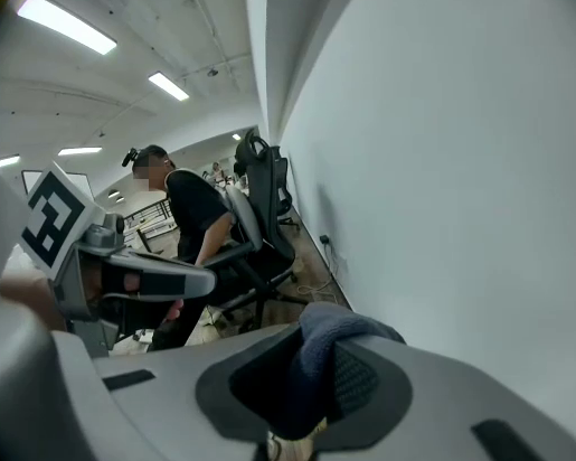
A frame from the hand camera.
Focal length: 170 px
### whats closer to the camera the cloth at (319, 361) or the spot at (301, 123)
The cloth at (319, 361) is closer to the camera.

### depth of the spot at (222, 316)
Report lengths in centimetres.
Around 122.7 centimeters.

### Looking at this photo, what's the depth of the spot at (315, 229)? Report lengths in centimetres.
155.0 centimeters.

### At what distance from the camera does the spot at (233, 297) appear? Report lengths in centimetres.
The depth is 82.7 centimeters.

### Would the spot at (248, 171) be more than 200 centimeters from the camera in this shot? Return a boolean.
false

